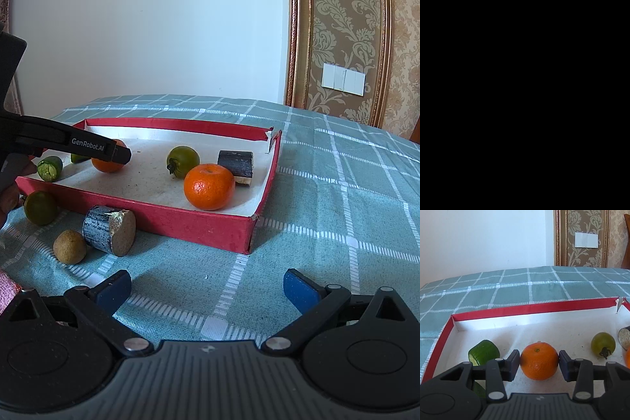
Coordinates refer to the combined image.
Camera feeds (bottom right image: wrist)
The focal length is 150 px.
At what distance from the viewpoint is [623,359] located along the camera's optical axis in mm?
165

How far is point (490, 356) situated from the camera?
0.163m

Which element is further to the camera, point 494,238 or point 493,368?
point 494,238

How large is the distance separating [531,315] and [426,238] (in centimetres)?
72.0

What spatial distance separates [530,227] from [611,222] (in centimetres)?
58.0

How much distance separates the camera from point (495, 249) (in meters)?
0.705

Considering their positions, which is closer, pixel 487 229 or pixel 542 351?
pixel 542 351

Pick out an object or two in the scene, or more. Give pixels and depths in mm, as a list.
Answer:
- red tray (512, 310): 236 mm
- mandarin (539, 360): 132 mm

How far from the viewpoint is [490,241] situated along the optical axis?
2.214 ft

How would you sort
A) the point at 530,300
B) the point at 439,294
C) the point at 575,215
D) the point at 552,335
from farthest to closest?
the point at 575,215
the point at 439,294
the point at 530,300
the point at 552,335

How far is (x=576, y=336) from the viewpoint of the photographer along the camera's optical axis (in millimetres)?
212

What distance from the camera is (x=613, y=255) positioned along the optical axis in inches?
34.48

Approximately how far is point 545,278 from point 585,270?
170 millimetres

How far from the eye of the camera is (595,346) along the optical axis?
16.8cm

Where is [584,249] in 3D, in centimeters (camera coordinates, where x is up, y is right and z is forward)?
(38.0, 33.4, 74.2)

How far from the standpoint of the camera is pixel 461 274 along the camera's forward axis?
2.345 ft

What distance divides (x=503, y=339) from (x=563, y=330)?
3.66 inches

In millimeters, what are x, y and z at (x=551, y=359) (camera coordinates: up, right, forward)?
(-42, 25, 134)
